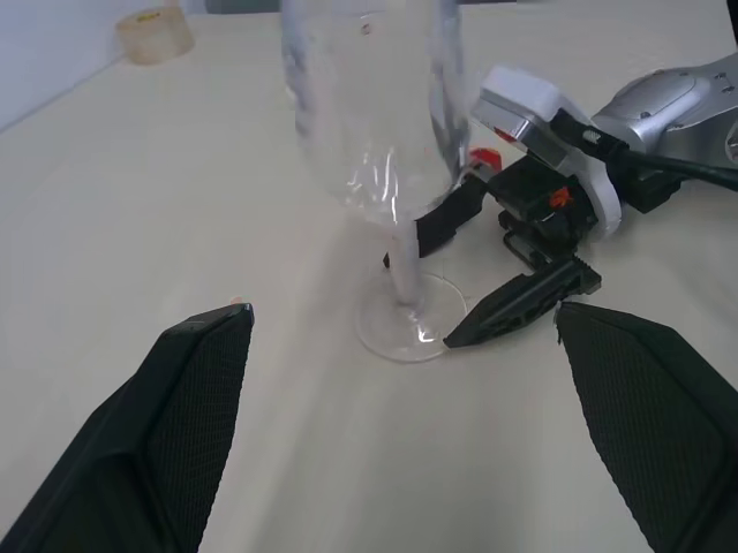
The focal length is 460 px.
Let me know the depth of pixel (234, 319). No need to be exact.
=> 90 mm
Kindly provide the distance between pixel (427, 357) and pixel (475, 444). No need to be exact.
=> 54 mm
In terms of depth, which comes first from the camera: pixel (730, 107) or pixel (501, 531)?
=> Pixel (501, 531)
Need the camera-distance difference: pixel (299, 346) minus pixel (475, 444). No need to be exact.
=> 54 mm
Tell me the distance from the viewpoint to pixel (629, 175). No need to be exact.
=> 249 mm
Pixel (427, 357) closer than 400 mm to the lens? Reply YES or NO.
=> YES
